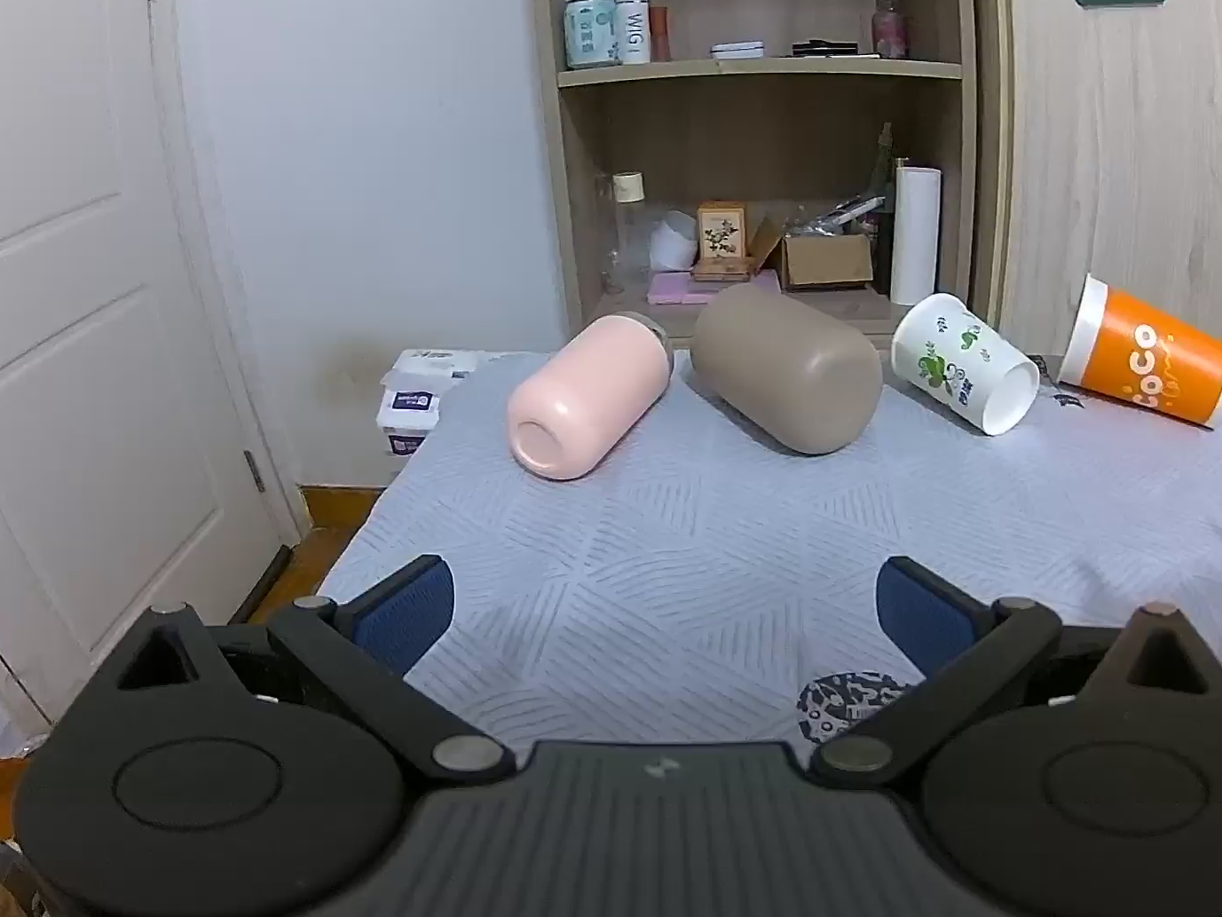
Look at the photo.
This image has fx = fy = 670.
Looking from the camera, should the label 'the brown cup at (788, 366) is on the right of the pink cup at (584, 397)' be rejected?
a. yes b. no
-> b
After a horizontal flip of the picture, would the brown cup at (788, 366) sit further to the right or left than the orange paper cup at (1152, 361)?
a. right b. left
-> a
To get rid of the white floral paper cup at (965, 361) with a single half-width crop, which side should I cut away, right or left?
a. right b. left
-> a
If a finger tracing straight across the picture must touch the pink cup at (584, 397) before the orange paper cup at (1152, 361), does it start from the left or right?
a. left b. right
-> a
